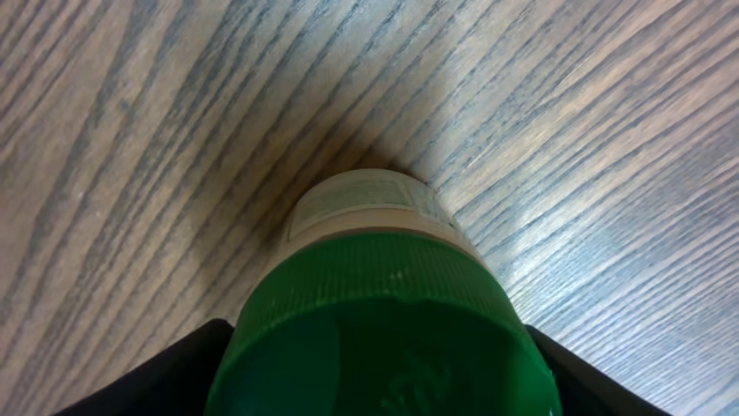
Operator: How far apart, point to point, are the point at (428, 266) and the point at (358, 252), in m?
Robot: about 0.014m
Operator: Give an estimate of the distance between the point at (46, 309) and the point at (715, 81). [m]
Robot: about 0.269m
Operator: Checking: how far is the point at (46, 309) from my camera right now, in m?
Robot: about 0.153m
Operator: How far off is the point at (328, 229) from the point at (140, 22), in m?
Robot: about 0.097m
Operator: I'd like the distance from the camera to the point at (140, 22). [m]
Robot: about 0.119m
